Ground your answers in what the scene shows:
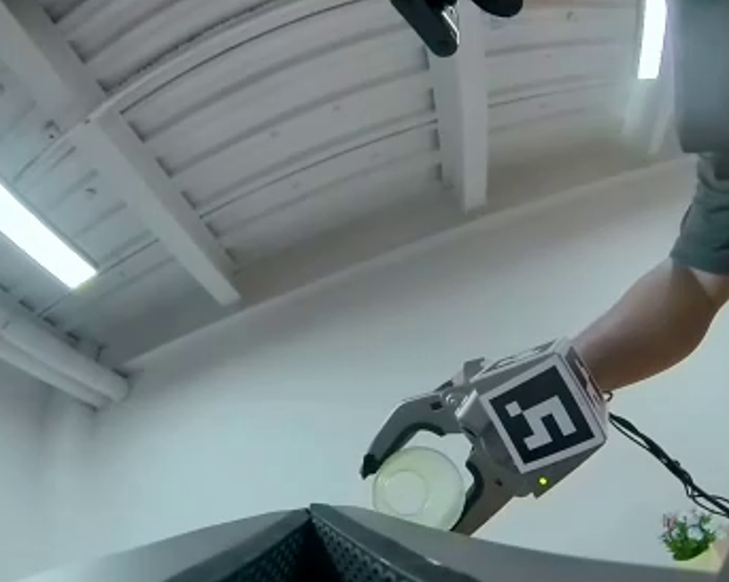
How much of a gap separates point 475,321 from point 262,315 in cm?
115.4

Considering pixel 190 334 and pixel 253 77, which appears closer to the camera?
pixel 253 77

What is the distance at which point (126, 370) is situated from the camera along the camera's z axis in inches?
69.43

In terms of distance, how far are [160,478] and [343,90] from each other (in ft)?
7.015

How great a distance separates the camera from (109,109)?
3.152 ft

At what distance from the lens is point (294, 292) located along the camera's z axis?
1.695 metres

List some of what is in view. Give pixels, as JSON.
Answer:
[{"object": "cup", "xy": [417, 487]}]

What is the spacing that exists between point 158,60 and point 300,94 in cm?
60.2

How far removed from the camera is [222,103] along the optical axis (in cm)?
117.8

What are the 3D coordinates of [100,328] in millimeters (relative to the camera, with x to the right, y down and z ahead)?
(-1744, 202, 1685)

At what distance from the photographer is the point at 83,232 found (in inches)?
50.71

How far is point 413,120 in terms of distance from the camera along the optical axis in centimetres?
149.2

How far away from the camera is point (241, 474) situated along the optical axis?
126.5 centimetres

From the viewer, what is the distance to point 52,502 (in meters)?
1.113

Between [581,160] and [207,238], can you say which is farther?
[581,160]

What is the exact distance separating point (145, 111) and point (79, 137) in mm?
306

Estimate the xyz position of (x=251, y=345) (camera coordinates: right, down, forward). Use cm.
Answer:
(-63.8, 30.2, 171.4)
